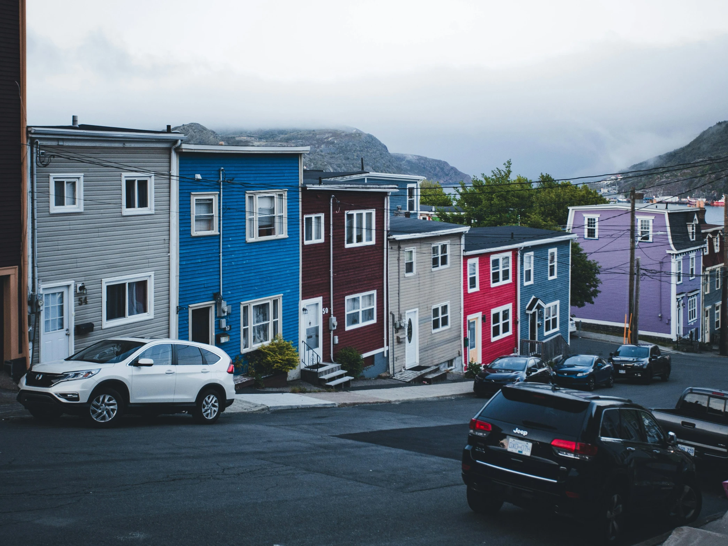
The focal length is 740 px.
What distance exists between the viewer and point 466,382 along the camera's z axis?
105 feet

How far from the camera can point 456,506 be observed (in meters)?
10.3

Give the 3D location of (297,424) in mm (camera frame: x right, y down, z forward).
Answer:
(-1549, 3529, 17278)

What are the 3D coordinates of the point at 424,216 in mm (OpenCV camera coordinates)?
(5392, -5024, 65421)

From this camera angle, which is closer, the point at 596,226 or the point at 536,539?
the point at 536,539

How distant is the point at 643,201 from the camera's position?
6728 centimetres

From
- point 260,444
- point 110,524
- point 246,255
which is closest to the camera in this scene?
point 110,524

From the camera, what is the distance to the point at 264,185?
82.1 ft

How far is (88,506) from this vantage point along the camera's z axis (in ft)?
29.2

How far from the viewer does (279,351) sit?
81.7 ft

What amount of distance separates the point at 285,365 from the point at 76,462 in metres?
13.9

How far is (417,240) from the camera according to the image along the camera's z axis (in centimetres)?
3222

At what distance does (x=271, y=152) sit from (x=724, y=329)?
38.3 m

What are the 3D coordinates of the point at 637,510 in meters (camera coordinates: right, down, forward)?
(3.56, 3.09, 9.58)

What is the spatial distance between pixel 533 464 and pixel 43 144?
592 inches

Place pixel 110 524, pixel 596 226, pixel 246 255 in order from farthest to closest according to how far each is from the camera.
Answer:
pixel 596 226 → pixel 246 255 → pixel 110 524

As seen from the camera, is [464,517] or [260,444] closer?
[464,517]

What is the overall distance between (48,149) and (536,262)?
29.5m

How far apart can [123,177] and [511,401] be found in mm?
14645

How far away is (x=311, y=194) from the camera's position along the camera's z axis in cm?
2703

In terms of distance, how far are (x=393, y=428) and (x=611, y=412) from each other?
9.12 m

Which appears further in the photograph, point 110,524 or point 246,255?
point 246,255

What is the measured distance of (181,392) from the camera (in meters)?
15.5
